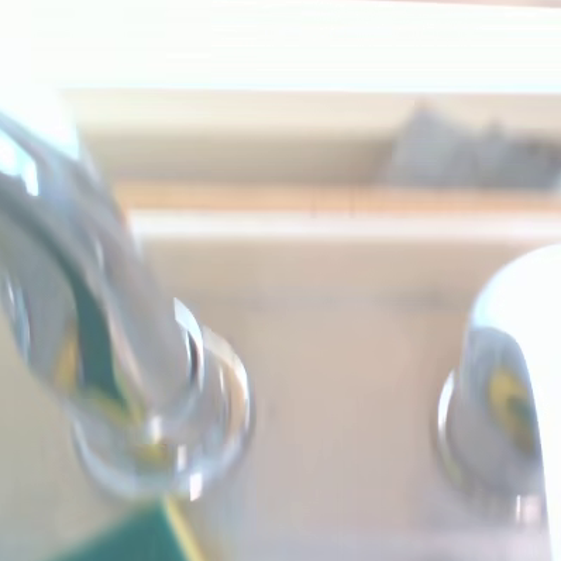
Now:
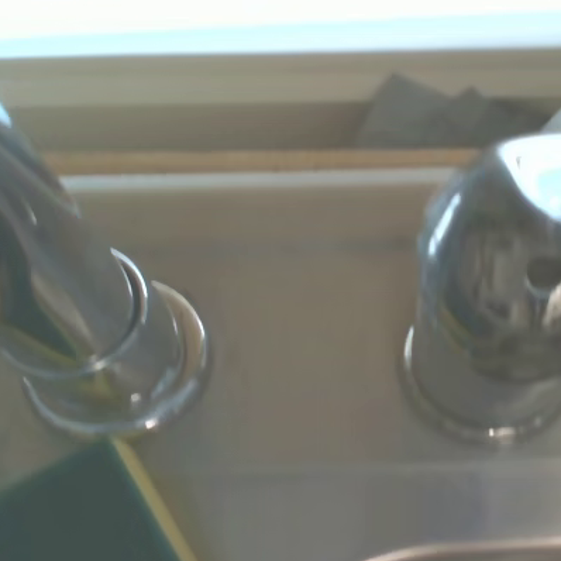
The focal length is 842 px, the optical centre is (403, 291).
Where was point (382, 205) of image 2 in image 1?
[415, 242]
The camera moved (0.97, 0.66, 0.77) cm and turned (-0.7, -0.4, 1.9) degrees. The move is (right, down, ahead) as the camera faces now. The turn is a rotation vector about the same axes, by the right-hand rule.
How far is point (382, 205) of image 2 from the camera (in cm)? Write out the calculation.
Match in image 1: (415, 242)
Lens distortion: small
Corrected for the turn = (415, 242) rotated by (0.7, 0.4, -1.9) degrees = (419, 231)
Shift in x = 419 - 382 = 37 px
Pixels from centre = 419 - 403 = 16 px
Depth = (focal length * move right - pixels from centre * move ahead) / shift = (842 * 0.97 - 16 * 0.77) / 37 = (816.74 - 12.32) / 37 = 804.42 / 37 = 21.7 cm
